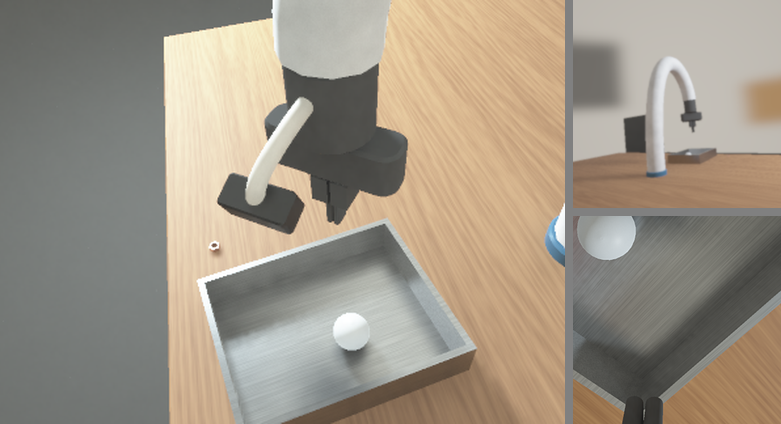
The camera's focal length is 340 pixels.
- the tray located at (674,269) depth from viewpoint: 10 inches.
- depth at the ball located at (606,230): 8 inches.
- depth reading for the spot at pixel (616,309): 11 inches.
